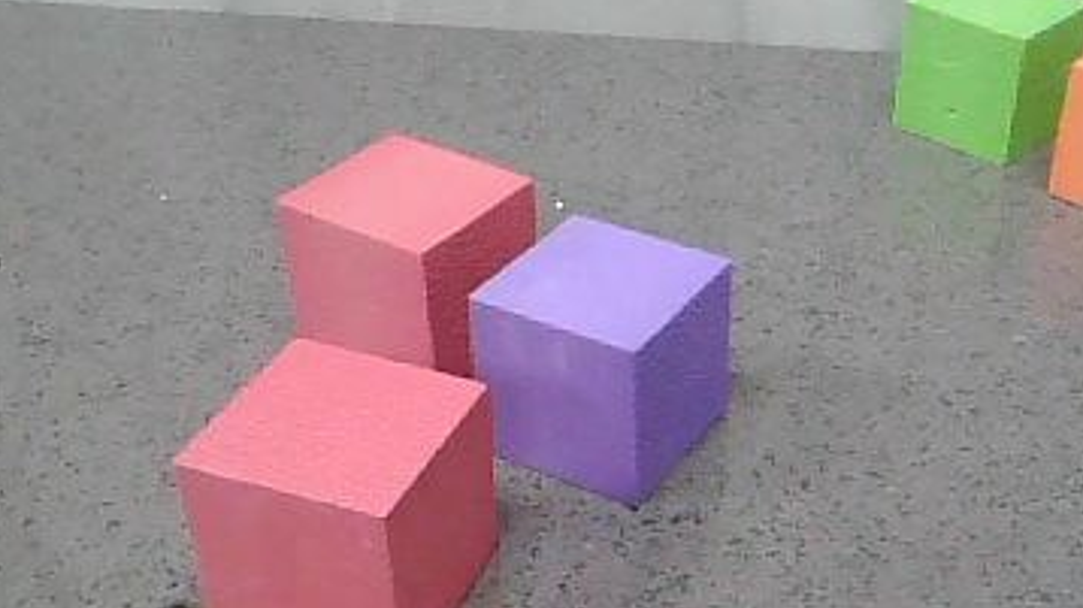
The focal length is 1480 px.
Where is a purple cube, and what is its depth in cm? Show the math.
Position in the image: (606, 328)
Edge pixels: (562, 476), (635, 233)
Apparent size = sqrt((635 - 562)^2 + (476 - 233)^2) = 254 px
True size: about 8.1 cm
Distance from the camera = focal length * true size / apparent size = 1480 * 8.1 / 254 = 47.2 cm
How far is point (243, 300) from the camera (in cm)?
54.9
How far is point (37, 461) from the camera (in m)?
0.470
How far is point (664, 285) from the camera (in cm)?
45.4
